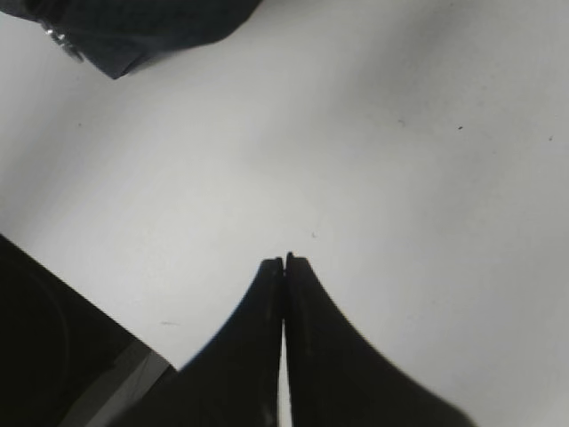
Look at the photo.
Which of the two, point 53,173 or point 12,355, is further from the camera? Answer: point 12,355
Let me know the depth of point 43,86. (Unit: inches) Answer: around 11.4 in
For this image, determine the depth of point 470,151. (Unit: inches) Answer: around 11.5 in
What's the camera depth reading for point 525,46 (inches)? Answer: around 11.1 in
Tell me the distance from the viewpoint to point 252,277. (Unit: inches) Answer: around 12.1 in
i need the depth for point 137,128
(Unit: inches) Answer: around 11.5 in
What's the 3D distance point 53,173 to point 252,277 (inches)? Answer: around 6.0 in
